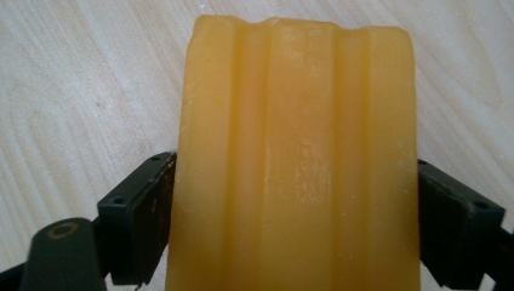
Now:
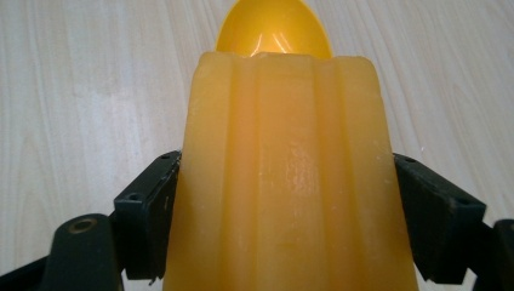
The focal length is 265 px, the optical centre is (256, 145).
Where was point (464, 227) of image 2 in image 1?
on the gripper
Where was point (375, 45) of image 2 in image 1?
out of view
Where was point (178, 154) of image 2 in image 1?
on the gripper
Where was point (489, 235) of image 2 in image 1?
on the gripper
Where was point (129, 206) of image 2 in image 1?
on the gripper
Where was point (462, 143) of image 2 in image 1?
out of view
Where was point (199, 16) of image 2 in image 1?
out of view
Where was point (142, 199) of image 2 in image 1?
on the gripper
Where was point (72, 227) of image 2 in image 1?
on the gripper
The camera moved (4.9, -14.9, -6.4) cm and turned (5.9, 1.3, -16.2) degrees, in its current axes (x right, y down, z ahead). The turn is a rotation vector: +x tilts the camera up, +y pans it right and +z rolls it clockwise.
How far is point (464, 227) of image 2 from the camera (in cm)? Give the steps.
Match in image 1: it moves with the camera, so can't triangulate
Depth by eye ~ 6.3 cm
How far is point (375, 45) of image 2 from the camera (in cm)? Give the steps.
Match in image 1: out of view, so can't triangulate
Depth by eye ~ 23.9 cm
